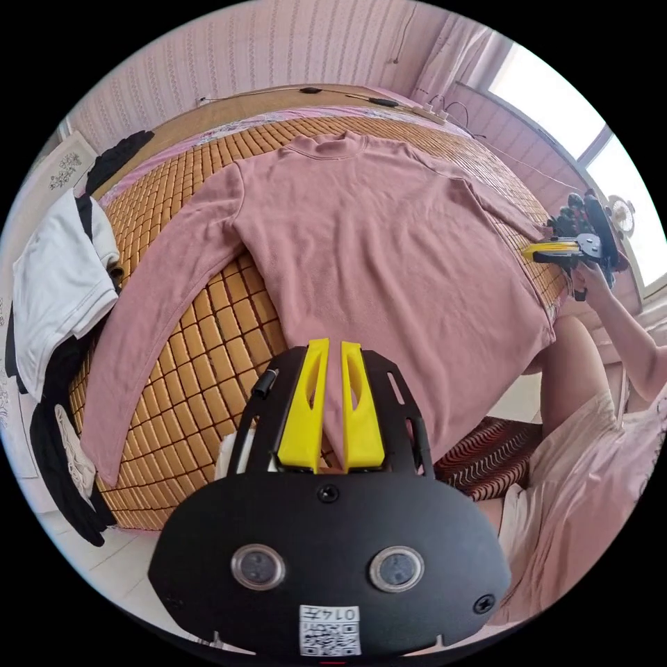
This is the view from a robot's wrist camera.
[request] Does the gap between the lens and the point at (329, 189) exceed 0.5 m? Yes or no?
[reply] No
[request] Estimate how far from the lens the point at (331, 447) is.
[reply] 0.187 m
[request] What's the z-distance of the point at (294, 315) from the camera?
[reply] 0.206 m
